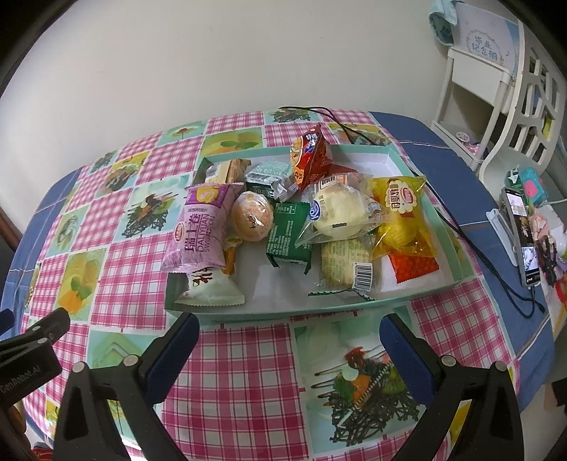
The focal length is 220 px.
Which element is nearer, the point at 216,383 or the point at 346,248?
the point at 216,383

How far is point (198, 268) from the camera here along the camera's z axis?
17.4 centimetres

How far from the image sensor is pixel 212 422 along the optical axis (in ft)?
0.428

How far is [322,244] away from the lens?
206 mm

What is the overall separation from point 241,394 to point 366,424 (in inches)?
4.20

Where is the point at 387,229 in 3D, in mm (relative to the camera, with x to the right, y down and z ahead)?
(93, -18, 186)

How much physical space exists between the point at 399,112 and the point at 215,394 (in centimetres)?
71.0

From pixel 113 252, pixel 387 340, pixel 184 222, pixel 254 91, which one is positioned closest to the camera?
pixel 387 340

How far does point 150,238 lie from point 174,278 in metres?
0.103

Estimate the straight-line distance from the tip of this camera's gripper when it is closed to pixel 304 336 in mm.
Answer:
66

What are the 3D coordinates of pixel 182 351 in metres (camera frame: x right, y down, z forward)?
(-0.047, 0.045, 0.082)

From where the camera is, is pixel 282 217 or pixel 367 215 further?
pixel 282 217

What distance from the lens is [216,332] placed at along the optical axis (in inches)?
7.25

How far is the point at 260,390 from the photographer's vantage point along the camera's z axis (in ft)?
0.496

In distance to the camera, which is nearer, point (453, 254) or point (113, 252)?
point (453, 254)

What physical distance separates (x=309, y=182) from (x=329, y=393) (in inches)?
8.46

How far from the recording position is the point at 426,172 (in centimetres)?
31.3

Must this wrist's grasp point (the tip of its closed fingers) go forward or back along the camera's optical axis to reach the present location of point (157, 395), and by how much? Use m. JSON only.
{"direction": "back", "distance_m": 0.072}

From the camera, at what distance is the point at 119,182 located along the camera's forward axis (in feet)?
1.061

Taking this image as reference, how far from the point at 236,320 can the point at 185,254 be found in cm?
7.3

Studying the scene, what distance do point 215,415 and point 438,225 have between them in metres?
0.302

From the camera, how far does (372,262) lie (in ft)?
0.637

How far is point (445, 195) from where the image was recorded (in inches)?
11.06

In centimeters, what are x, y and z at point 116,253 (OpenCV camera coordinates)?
(-23.9, 0.5, 23.6)

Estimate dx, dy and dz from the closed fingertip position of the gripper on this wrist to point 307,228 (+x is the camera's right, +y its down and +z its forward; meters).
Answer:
(0.016, -0.054, 0.050)

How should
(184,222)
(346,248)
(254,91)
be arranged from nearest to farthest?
(184,222) < (346,248) < (254,91)

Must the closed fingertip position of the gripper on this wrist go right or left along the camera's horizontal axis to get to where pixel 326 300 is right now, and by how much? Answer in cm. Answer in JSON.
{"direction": "right", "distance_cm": 3.5}
